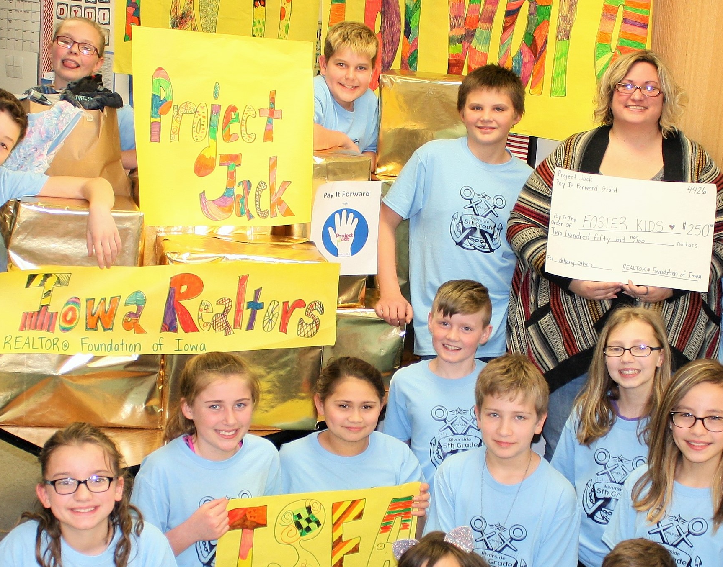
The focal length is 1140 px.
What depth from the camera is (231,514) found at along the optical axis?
2656mm

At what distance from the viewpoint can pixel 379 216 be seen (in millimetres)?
3423

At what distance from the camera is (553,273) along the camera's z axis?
310cm

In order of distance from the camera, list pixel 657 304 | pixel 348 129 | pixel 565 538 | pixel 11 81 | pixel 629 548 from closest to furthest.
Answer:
pixel 629 548
pixel 565 538
pixel 657 304
pixel 348 129
pixel 11 81

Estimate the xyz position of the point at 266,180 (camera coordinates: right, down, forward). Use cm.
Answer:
(-27, -29, 331)

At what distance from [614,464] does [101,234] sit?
145 centimetres

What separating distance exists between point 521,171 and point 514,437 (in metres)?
0.98

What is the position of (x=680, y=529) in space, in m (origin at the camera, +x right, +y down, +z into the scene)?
(0.71, 0.55, 2.49)

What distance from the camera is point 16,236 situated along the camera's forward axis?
309 centimetres

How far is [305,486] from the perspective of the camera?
2900 millimetres

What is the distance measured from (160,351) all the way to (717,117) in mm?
1882

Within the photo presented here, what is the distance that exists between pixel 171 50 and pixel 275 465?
1.19 metres

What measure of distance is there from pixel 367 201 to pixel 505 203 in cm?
42

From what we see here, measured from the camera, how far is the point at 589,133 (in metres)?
3.20

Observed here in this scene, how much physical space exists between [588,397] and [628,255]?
0.47 metres

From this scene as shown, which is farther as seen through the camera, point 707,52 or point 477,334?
point 707,52

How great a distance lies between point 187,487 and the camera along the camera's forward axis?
279cm

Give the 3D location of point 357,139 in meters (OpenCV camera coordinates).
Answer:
(-0.01, -0.47, 3.72)

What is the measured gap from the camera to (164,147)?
3211mm

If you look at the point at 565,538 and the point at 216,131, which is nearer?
the point at 565,538

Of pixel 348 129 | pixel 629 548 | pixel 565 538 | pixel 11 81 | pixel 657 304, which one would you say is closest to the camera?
pixel 629 548

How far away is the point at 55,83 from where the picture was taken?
364cm

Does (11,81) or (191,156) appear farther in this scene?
(11,81)
